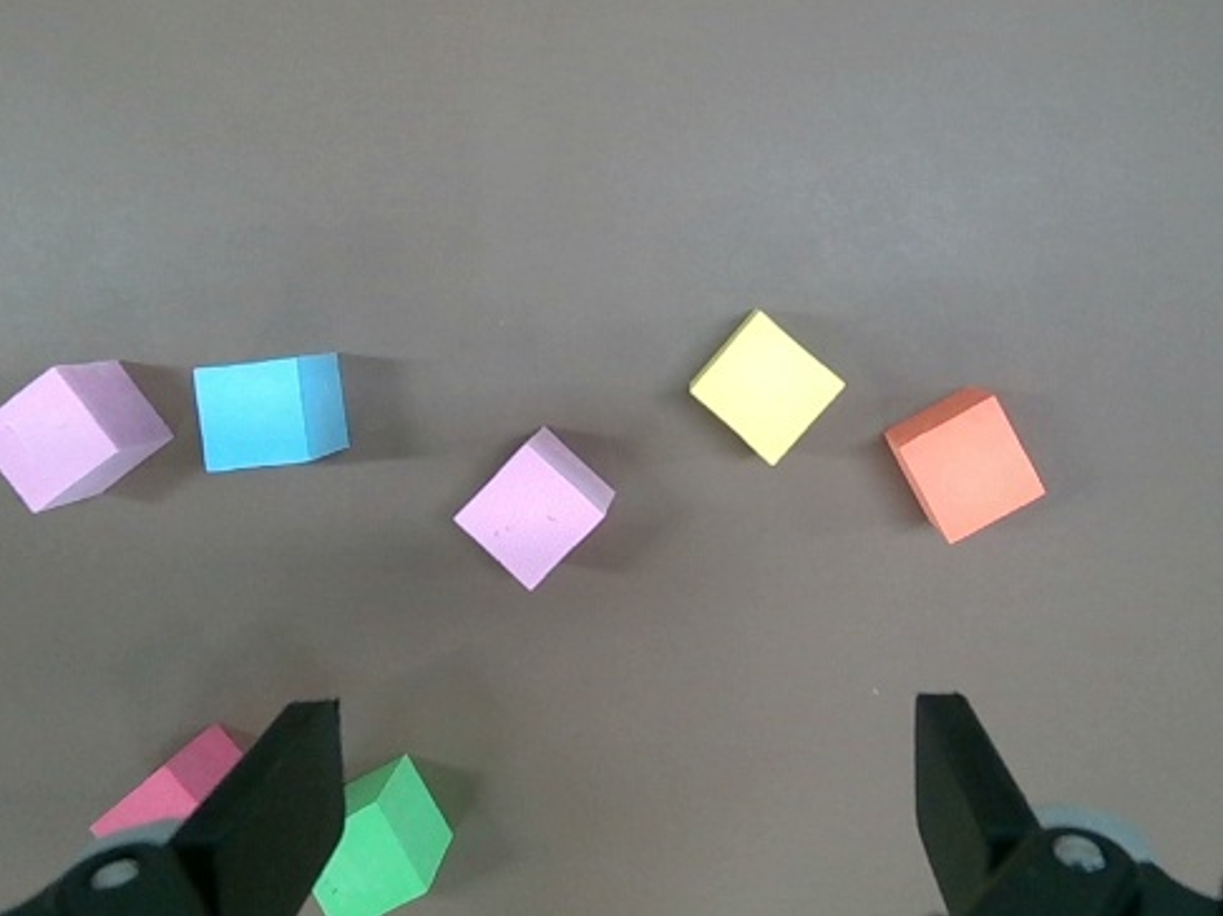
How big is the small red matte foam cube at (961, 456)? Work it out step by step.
True span ≈ 7.1 cm
Opposite edges: (935, 406), (995, 520)
Apparent span = sqrt((995 - 935)^2 + (520 - 406)^2) = 129 px
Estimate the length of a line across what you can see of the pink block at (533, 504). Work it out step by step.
True span ≈ 5.7 cm
Opposite edges: (500, 472), (574, 544)
Apparent span = sqrt((574 - 500)^2 + (544 - 472)^2) = 103 px
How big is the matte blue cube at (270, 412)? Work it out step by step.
True span ≈ 7.9 cm
Opposite edges: (198, 422), (343, 404)
Apparent span = sqrt((343 - 198)^2 + (422 - 404)^2) = 146 px
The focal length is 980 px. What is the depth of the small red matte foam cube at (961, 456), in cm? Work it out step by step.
Distance = focal length * true span / apparent span = 980 * 7.1 / 129 = 53.9 cm
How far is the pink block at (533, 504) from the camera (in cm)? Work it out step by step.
Distance = focal length * true span / apparent span = 980 * 5.7 / 103 = 54.2 cm
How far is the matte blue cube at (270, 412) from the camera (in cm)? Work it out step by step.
Distance = focal length * true span / apparent span = 980 * 7.9 / 146 = 53.0 cm
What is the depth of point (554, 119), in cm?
58.1
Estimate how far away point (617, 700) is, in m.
0.607
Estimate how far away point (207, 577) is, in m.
0.606
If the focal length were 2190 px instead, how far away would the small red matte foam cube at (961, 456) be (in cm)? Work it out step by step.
Distance = focal length * true span / apparent span = 2190 * 7.1 / 129 = 120.5 cm
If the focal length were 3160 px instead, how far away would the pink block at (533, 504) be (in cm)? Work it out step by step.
Distance = focal length * true span / apparent span = 3160 * 5.7 / 103 = 174.9 cm
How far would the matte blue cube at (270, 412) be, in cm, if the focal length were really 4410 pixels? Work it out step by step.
Distance = focal length * true span / apparent span = 4410 * 7.9 / 146 = 238.6 cm
